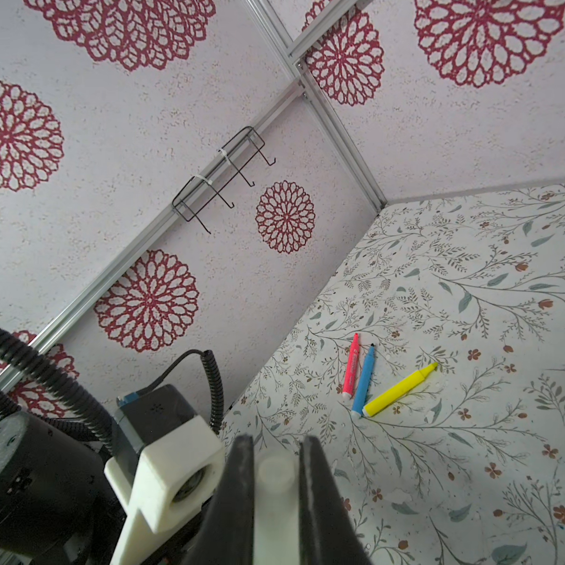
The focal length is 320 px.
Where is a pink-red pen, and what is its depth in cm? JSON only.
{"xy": [351, 364], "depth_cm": 53.8}
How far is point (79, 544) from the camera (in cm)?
19.0
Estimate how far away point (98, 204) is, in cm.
61.7
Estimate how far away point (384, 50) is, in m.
0.603
